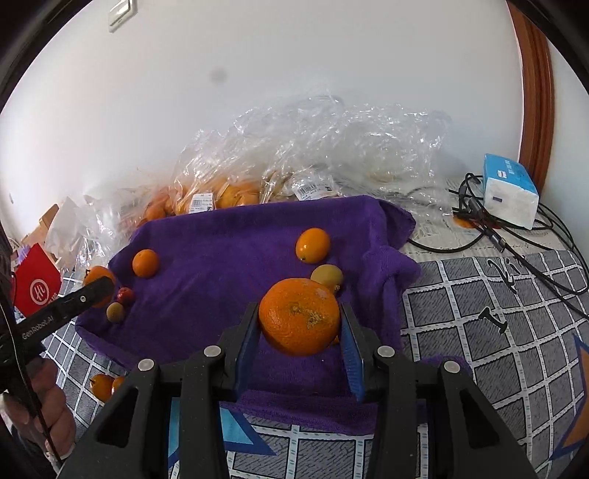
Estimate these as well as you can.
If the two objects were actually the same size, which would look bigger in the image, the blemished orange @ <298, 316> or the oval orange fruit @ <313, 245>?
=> The blemished orange.
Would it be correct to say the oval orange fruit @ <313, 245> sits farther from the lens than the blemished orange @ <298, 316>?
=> Yes.
